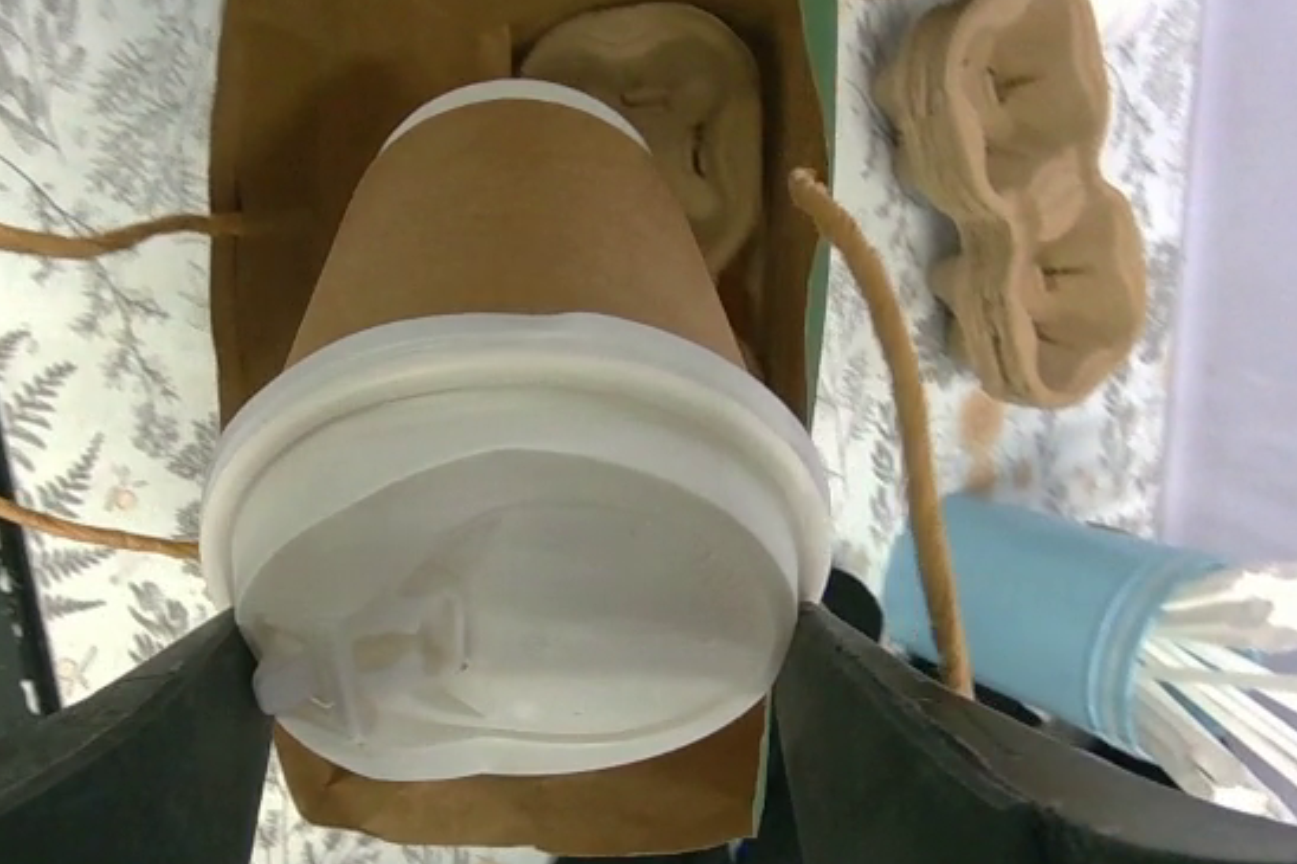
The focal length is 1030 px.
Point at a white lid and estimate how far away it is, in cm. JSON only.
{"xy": [517, 536], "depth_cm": 13.3}
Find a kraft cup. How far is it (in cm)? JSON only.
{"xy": [481, 247], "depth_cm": 14.9}
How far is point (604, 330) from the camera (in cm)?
13.1
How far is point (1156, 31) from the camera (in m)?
0.62
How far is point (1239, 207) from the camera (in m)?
0.66
